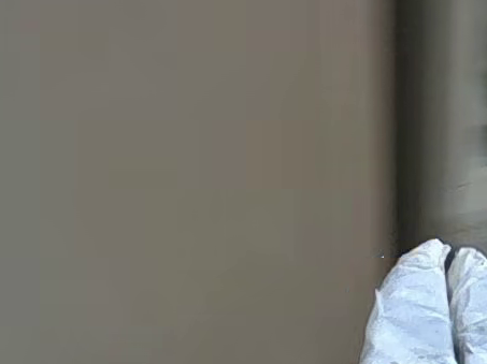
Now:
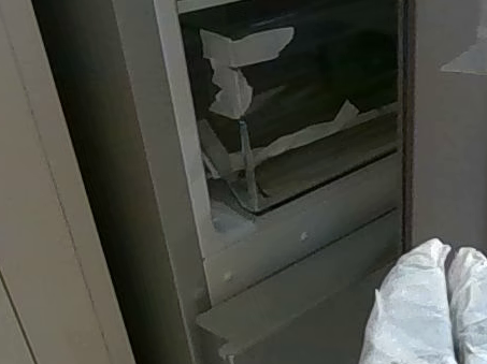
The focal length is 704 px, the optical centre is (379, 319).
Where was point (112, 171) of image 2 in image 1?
[408, 103]
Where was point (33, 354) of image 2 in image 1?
[319, 242]
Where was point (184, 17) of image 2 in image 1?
out of view
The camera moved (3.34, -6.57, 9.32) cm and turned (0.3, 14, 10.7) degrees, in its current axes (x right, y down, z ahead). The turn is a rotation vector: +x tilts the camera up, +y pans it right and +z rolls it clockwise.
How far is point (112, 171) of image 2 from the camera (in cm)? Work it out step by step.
In image 1: (408, 103)
Lens distortion: small
Corrected for the turn = (408, 103) rotated by (-0.3, -14, -10.7) degrees = (193, 116)
Shift in x = 193 − 112 = 81 px
Pixels from centre = 193 − 379 = -186 px
Depth = (focal length × move right − pixels from centre × move ahead) ÷ shift = (704 × 3.34 − (-186) × 9.32) ÷ 81 = (2351.36 − (-1733.52)) ÷ 81 = 4084.88 ÷ 81 = 50.4 cm
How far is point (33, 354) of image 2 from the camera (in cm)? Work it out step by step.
In image 1: (319, 242)
Lens distortion: small
Corrected for the turn = (319, 242) rotated by (-0.3, -14, -10.7) degrees = (125, 271)
Shift in x = 125 − 33 = 92 px
Pixels from centre = 125 − 379 = -254 px
Depth = (focal length × move right − pixels from centre × move ahead) ÷ shift = (704 × 3.34 − (-254) × 9.32) ÷ 92 = (2351.36 − (-2367.28)) ÷ 92 = 4718.64 ÷ 92 = 51.3 cm
